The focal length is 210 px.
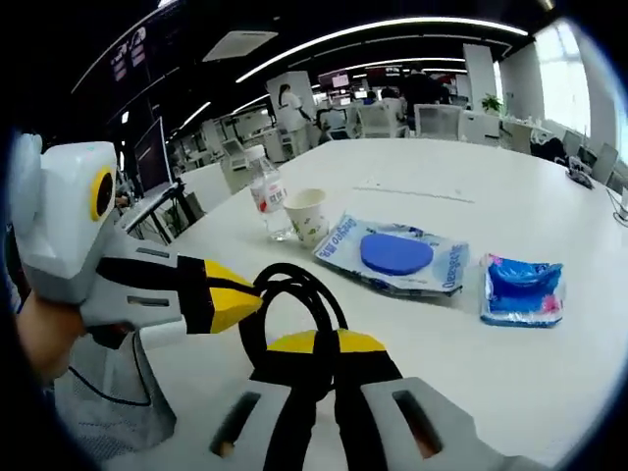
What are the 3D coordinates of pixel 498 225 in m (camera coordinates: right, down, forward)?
(0.317, -0.026, 0.275)

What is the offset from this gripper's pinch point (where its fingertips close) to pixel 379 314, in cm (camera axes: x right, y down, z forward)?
(5.2, 3.0, 9.3)

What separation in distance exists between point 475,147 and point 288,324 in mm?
932

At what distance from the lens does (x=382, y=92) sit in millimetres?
2262

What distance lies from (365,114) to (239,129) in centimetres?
384.5

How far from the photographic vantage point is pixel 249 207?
56.7cm

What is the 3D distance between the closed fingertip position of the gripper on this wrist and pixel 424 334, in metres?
0.120

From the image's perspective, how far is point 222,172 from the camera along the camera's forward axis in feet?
6.228

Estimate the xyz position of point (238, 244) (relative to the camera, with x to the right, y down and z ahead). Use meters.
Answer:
(-0.180, 0.011, 0.414)

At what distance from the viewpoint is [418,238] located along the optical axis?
295mm

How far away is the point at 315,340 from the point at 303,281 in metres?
0.069

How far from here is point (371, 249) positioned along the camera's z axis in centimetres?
29.4

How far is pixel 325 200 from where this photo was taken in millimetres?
305

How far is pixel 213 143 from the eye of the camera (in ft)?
14.891

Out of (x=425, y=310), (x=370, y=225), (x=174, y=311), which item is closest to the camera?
(x=174, y=311)

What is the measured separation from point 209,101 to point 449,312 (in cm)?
611.0

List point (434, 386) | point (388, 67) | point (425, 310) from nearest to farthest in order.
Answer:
point (434, 386), point (425, 310), point (388, 67)

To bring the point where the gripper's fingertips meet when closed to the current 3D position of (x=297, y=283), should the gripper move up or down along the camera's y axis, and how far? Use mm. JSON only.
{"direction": "up", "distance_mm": 21}

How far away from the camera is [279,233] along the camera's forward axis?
38.1cm

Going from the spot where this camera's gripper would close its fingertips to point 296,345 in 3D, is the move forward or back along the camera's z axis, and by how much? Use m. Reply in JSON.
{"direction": "back", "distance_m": 0.042}

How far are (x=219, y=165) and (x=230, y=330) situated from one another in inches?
81.46

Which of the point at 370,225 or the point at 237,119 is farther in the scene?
the point at 237,119

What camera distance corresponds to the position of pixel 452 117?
1298 mm

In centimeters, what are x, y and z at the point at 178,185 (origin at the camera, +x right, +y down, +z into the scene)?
(-48.6, -18.0, 55.0)

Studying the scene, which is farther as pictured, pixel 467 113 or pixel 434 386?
pixel 467 113

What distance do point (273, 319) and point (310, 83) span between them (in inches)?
243.18

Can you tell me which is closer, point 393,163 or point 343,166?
point 393,163
